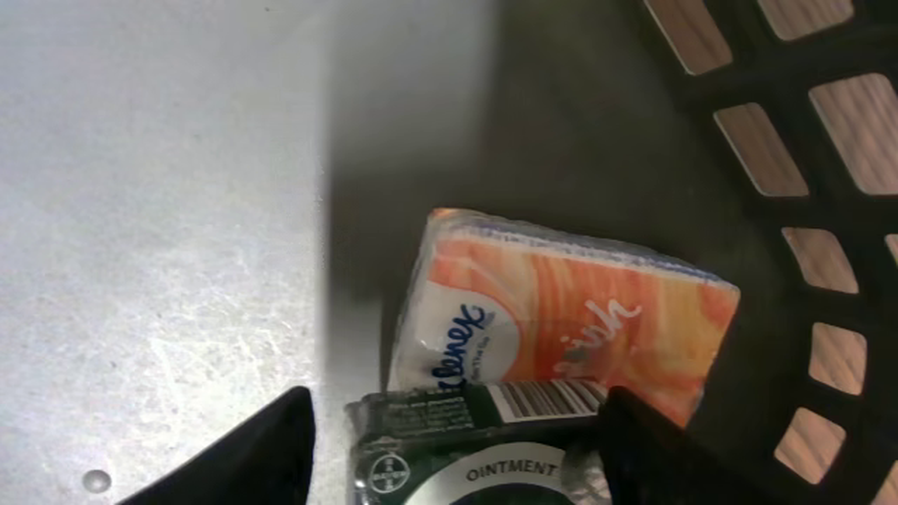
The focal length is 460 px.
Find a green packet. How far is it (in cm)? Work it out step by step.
Pixel: (479, 443)
Edge pixels: (356, 444), (584, 441)
Apparent size = √((584 - 356)² + (444 - 441)²) = 228 px
Real size ≈ 4.6 cm
Depth = focal length · real size / apparent size = 460 · 4.6 / 228 = 9.3 cm
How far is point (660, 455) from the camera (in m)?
0.068
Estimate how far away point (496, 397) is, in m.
0.095
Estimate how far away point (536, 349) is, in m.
0.098
